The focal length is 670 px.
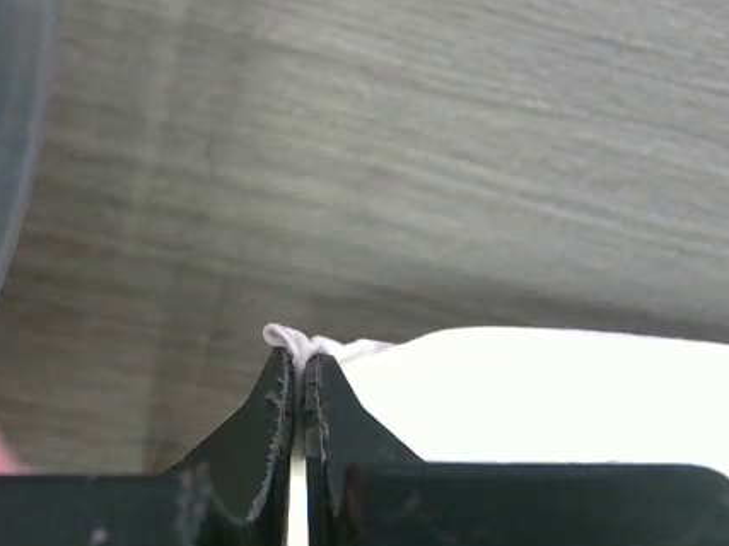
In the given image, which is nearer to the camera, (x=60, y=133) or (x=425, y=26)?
(x=60, y=133)

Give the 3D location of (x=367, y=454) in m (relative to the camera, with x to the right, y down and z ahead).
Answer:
(0.000, 0.024, 0.089)

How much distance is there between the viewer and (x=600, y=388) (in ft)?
0.656

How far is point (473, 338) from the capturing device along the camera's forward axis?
207 mm

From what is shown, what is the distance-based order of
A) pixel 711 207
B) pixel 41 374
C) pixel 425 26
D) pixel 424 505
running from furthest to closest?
pixel 711 207 → pixel 425 26 → pixel 41 374 → pixel 424 505

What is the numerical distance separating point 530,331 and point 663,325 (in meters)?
0.051

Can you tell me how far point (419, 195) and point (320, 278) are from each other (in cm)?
4.0

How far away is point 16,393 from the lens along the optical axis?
186 millimetres

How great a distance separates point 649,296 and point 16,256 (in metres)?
0.197

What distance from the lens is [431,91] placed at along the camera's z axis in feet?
0.685

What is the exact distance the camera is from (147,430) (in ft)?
0.635

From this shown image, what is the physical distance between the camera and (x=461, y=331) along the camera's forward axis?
0.209 metres

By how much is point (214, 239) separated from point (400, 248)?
0.185 ft

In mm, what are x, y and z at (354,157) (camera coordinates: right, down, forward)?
(-3, -35, 205)

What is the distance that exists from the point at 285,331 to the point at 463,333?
5.5 cm

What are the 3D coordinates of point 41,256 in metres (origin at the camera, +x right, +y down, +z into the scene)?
(-0.093, -0.005, 0.187)

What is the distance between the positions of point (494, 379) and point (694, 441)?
6.4 centimetres

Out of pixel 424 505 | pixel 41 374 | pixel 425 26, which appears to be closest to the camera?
pixel 424 505

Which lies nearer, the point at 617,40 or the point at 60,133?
the point at 60,133

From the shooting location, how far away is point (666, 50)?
0.224m

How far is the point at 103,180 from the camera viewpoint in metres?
0.190

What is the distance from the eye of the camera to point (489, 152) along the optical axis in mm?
213

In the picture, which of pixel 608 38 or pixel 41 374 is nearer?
pixel 41 374
